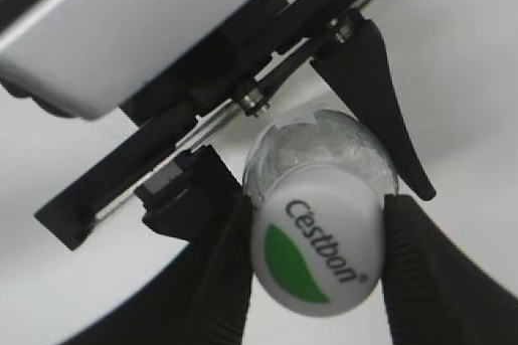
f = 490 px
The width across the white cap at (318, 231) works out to 29 mm.
